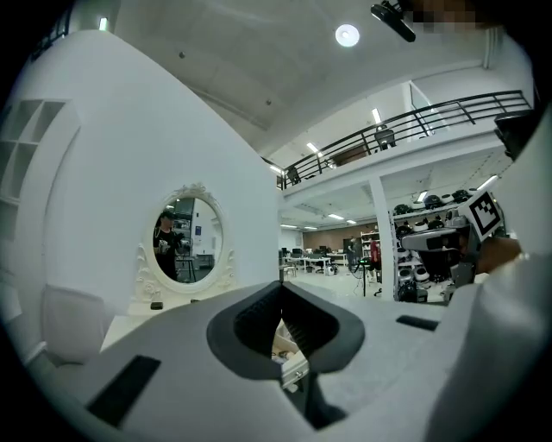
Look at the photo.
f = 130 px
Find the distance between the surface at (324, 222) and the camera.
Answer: 236.9 inches
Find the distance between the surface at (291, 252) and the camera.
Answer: 237.2 inches
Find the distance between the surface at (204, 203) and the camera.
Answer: 33.9 inches
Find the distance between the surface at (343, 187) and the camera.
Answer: 103.5 inches
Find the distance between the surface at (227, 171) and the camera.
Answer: 39.7 inches
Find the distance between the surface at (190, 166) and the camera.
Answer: 30.7 inches
